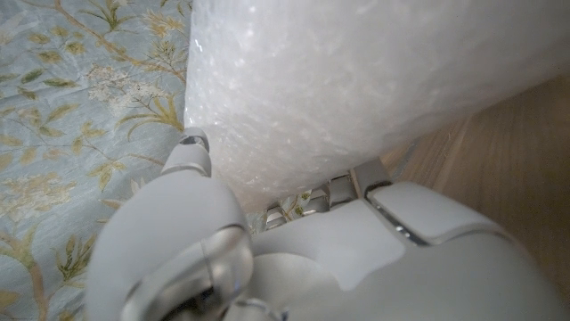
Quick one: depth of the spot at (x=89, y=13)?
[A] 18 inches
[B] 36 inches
A

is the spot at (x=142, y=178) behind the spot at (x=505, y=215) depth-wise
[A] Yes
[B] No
A

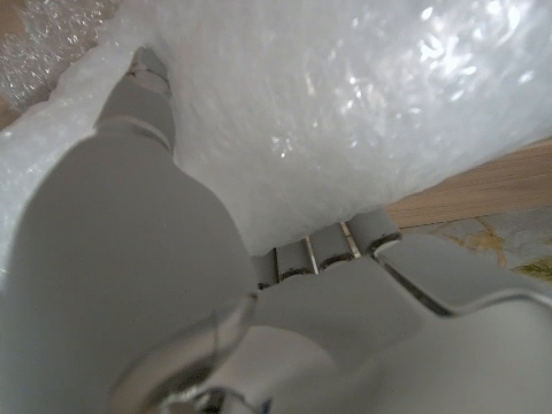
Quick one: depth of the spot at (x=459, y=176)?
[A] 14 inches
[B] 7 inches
A

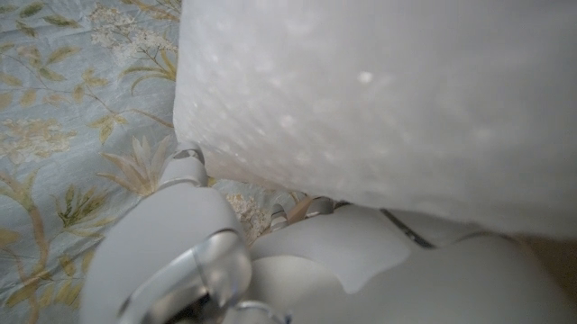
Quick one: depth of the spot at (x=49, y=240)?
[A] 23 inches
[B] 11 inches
B

